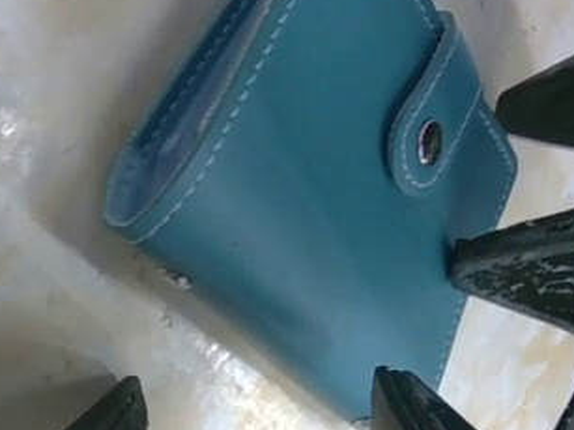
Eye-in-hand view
**Question:** Estimate the distance between the camera and the point at <163, 167>.
**Answer:** It's about 13.2 cm away.

**Question:** What's the 3D distance the point at <571, 200> to the point at <163, 167>?
**Answer:** About 18.3 cm apart.

**Question:** Find the depth of the point at <189, 415>.
**Answer:** It's about 16.2 cm away.

**Question:** How far from the camera would you say the point at <75, 4> is?
**Answer:** Depth: 13.0 cm.

